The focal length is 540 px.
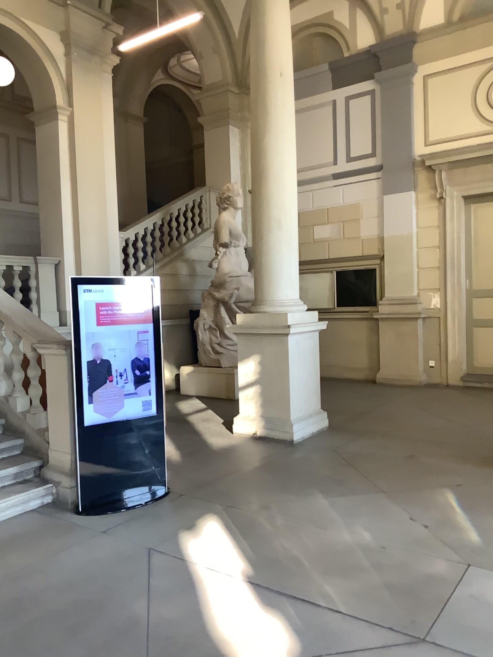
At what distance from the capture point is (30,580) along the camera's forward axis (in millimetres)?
3117

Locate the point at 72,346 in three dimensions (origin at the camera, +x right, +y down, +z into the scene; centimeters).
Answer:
(-140, 20, 440)

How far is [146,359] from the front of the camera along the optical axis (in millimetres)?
4578

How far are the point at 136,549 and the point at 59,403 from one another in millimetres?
1515

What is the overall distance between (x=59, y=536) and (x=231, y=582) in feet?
4.52

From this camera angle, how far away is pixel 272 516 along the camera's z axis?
155 inches

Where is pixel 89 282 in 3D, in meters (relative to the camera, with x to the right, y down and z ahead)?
(-1.24, -0.31, 4.34)

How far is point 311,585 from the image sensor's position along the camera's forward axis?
2975 millimetres

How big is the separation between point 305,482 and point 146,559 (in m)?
1.73

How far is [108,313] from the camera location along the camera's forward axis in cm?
438

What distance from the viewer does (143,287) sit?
459 centimetres

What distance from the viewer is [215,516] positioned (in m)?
3.96

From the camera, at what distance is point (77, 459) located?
13.9 ft

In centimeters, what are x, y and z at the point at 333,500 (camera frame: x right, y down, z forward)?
(68, 138, 419)

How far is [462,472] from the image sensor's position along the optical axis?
4691 mm

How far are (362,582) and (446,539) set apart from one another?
0.80 meters
